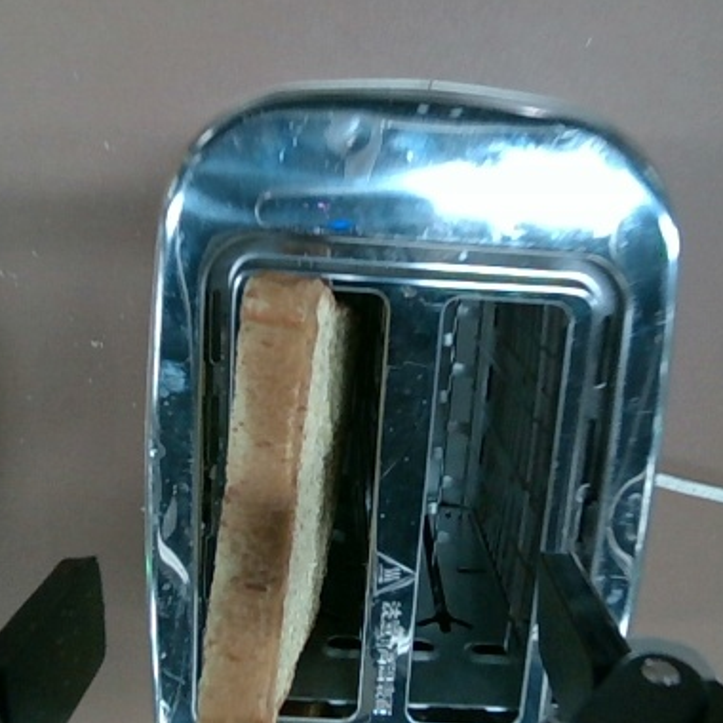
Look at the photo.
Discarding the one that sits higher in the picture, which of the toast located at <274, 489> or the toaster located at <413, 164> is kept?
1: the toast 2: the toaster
1: the toast
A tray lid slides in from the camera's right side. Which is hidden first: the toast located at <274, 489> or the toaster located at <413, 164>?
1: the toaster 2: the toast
1: the toaster
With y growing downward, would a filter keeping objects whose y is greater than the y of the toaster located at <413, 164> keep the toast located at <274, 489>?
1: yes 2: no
1: yes
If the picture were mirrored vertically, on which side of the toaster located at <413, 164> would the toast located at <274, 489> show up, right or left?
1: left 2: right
1: left
